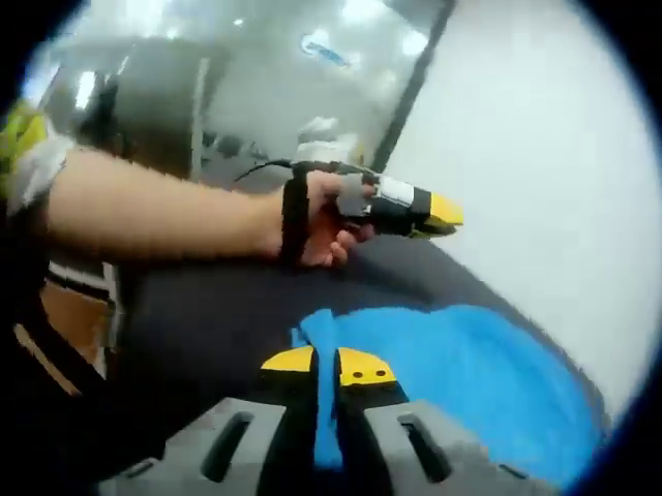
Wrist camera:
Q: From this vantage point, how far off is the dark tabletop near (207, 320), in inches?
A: That's 4.4 in.
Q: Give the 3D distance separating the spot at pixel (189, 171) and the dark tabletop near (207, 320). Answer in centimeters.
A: The distance is about 81.9 cm.
